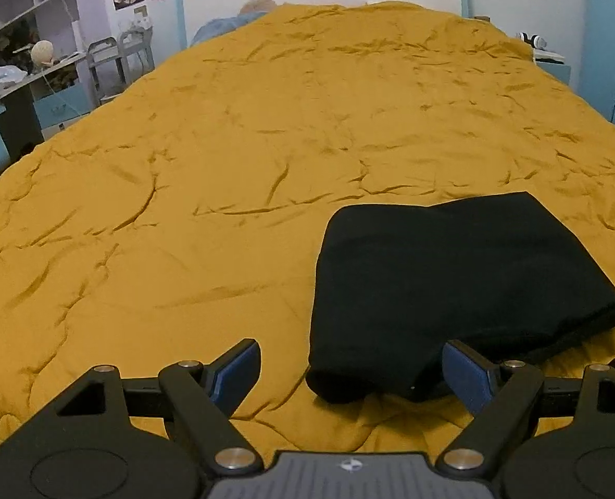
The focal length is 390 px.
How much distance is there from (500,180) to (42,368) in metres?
0.561

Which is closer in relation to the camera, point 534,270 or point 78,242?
point 534,270

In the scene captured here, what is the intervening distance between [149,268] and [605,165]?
0.669 meters

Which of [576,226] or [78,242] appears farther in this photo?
[78,242]

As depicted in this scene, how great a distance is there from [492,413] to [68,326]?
0.344 meters

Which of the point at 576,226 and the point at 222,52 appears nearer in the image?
the point at 576,226

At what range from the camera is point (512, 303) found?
0.768 ft

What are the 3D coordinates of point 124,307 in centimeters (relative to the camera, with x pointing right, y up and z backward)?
(-16.7, -5.1, -32.3)

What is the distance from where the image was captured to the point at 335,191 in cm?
50.8

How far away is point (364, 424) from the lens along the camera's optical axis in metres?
0.210

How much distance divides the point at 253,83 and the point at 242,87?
0.126ft

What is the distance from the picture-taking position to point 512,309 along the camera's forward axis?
23.0cm

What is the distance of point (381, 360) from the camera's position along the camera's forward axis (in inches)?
8.19

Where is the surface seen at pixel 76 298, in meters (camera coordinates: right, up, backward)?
(-0.233, -0.048, -0.339)

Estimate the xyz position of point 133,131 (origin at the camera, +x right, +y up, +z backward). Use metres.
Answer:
(-0.416, 0.274, -0.824)

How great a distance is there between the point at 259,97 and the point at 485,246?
815 millimetres

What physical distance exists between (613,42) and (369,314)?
2185mm

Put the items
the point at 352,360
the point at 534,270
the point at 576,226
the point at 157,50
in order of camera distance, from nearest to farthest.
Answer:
1. the point at 352,360
2. the point at 534,270
3. the point at 576,226
4. the point at 157,50

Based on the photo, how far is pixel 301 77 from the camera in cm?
108.7

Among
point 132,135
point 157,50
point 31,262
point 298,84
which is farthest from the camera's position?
point 157,50

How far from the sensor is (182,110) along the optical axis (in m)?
0.937

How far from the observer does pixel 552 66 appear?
141.4 centimetres

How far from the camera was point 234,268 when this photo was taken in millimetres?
376
